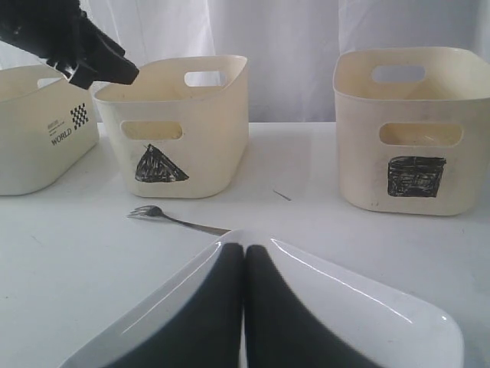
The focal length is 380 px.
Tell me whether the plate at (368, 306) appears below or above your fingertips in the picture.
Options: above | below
below

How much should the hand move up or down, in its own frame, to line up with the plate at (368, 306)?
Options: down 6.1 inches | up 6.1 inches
down 6.1 inches

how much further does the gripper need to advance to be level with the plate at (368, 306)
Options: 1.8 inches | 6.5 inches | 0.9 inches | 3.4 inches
6.5 inches

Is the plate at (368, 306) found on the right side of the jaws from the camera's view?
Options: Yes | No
Yes

